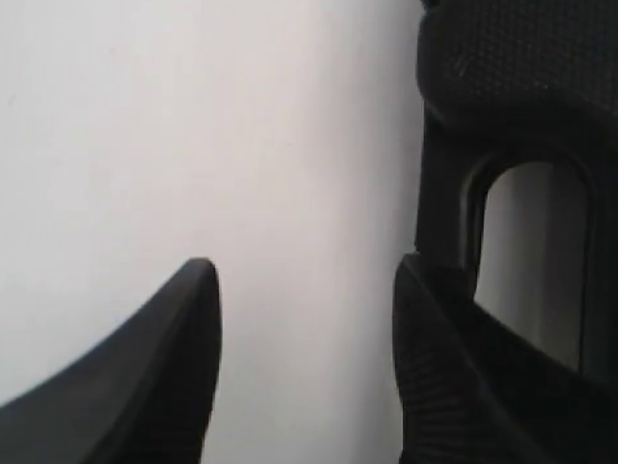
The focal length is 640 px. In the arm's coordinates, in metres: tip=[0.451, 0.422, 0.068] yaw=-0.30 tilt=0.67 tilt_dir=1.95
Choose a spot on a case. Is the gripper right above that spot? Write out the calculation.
Case: pixel (570, 33)
Spot straight below the gripper: (415, 313)
Error right in the image ≈ 0.047 m
Error up in the image ≈ 0.062 m
Image right, in the arm's axes = (cos(yaw), sin(yaw)) = (cos(-0.30), sin(-0.30)) = (0.955, -0.296)
Image up, in the arm's axes = (-sin(yaw), cos(yaw)) = (0.296, 0.955)
Move = error right × image right + error up × image up = 0.047 × (0.955, -0.296) + 0.062 × (0.296, 0.955) = (0.063, 0.045) m
New position = tip + move = (0.451, 0.422) + (0.063, 0.045) = (0.514, 0.467) m
Distance to move = √(0.063² + 0.045²) = 0.077 m
Lined up (within 0.02 m)? 0.077 ≥ 0.02, so no
